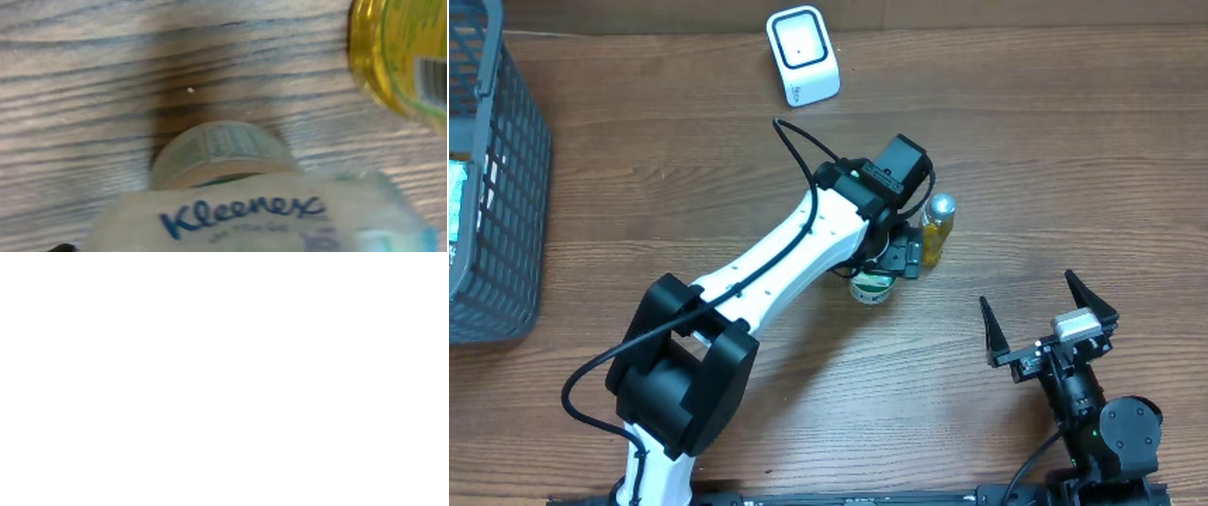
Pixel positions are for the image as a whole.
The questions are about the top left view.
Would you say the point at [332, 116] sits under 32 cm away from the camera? Yes
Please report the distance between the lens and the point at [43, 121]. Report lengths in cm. 14.4 cm
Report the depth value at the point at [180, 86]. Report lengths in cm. 14.4 cm
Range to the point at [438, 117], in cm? 10.2 cm
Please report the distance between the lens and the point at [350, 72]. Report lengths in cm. 14.8 cm
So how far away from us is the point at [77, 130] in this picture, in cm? 14.6 cm
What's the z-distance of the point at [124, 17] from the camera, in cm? 13.5 cm
